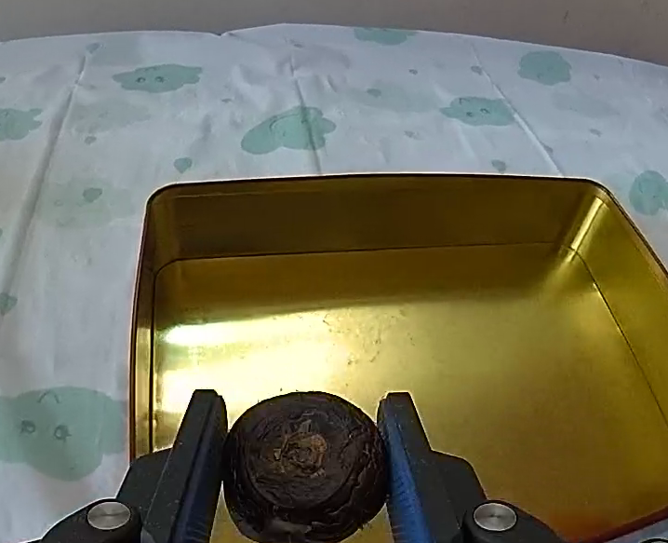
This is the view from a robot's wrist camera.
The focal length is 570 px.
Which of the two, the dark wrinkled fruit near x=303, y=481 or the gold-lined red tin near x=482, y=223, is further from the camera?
gold-lined red tin
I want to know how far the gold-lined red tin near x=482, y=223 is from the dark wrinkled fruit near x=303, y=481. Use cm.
21.3
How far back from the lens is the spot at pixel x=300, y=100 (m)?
0.394
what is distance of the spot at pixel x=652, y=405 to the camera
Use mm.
249
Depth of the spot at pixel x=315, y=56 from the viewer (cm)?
44.1
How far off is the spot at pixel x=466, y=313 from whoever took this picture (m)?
0.276
